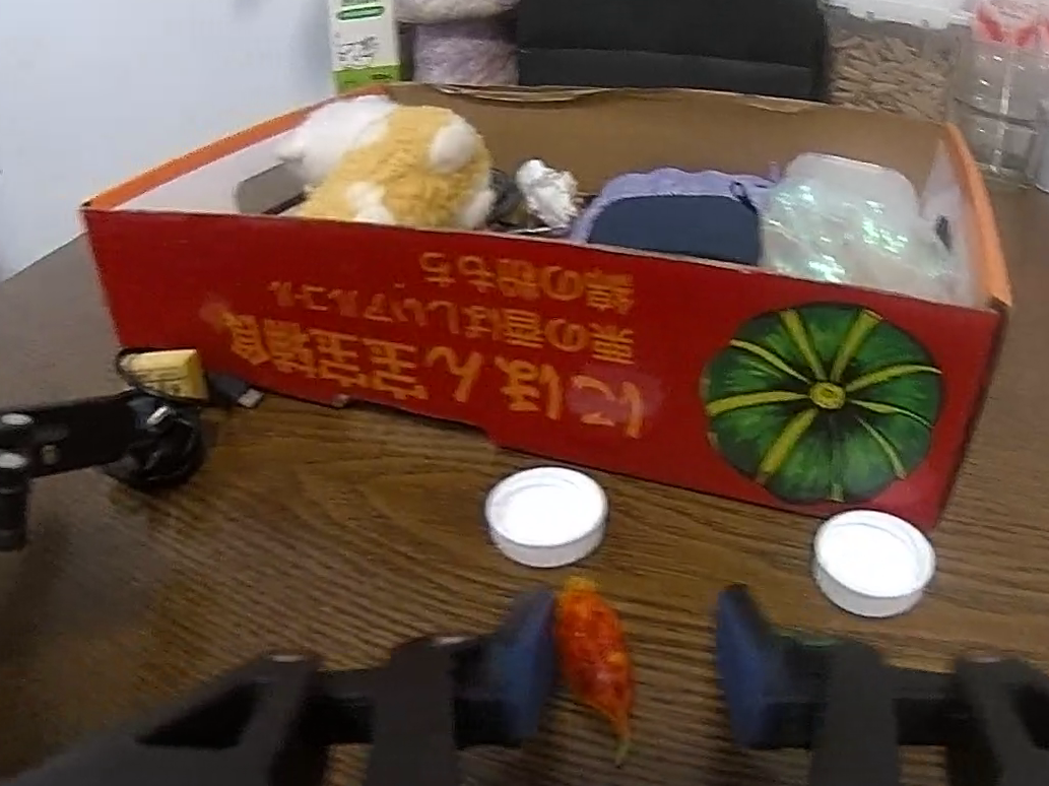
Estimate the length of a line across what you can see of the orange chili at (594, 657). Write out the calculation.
Real size ≈ 3.2 cm
Edges: (584, 576), (603, 721)
Apparent size = sqrt((603 - 584)^2 + (721 - 576)^2) = 146 px
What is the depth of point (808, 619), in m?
0.175
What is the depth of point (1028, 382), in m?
0.266
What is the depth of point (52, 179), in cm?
104.5
